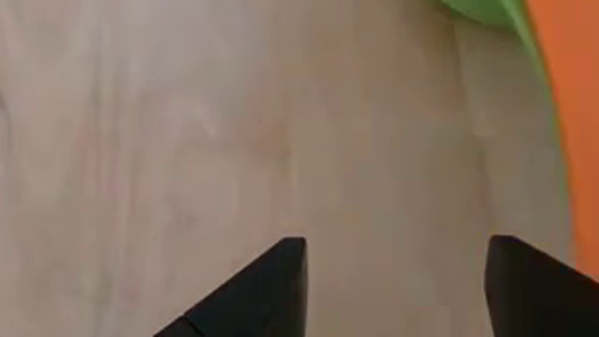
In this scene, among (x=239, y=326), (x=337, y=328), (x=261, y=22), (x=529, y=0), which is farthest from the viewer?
(x=261, y=22)

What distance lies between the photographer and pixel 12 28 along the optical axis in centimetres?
16.4

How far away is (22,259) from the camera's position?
5.85 inches

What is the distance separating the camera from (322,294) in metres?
0.146

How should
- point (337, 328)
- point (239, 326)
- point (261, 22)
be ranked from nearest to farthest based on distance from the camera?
point (239, 326), point (337, 328), point (261, 22)

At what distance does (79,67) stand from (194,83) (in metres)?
0.029

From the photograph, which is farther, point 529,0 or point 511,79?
point 511,79

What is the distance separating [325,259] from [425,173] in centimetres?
3.2

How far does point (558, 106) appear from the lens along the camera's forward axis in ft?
0.380

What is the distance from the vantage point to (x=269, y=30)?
0.539 ft

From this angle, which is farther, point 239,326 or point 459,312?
point 459,312

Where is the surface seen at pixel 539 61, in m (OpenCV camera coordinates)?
(0.047, -0.021, 0.120)

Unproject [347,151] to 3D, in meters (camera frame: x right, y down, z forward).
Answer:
(0.012, -0.004, 0.156)

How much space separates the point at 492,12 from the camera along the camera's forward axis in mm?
156

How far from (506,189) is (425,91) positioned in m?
0.032

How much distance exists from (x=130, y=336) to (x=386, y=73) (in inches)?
3.44

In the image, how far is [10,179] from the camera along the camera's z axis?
154mm

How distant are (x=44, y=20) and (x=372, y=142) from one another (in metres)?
0.089

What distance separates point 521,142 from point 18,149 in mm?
123

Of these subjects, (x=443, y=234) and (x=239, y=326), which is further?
(x=443, y=234)

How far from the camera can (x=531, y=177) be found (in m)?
0.154

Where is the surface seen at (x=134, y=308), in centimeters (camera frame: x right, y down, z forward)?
(-3.7, 3.1, 14.6)

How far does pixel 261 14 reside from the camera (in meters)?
0.165
